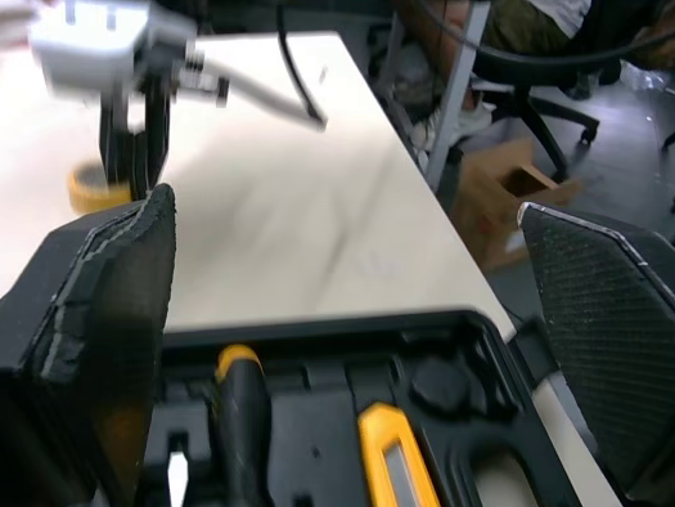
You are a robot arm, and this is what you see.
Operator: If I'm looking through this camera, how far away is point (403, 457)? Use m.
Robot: about 0.227 m
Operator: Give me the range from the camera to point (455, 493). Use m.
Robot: about 0.217 m
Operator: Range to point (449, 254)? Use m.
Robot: about 0.364 m
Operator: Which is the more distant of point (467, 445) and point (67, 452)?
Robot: point (467, 445)
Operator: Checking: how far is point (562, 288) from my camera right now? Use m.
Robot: about 0.087 m
